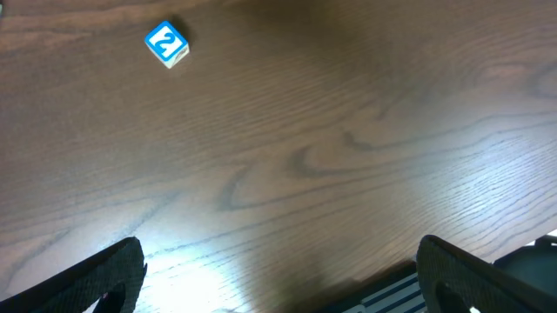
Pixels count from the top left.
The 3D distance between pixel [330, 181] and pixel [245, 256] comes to 137 millimetres.
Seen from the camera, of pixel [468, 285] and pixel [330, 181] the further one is pixel [330, 181].
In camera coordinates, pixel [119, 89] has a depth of 291 millimetres.
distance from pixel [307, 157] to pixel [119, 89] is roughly 220 millimetres
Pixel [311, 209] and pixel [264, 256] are 81 millimetres apart.
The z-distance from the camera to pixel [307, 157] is 346 millimetres.
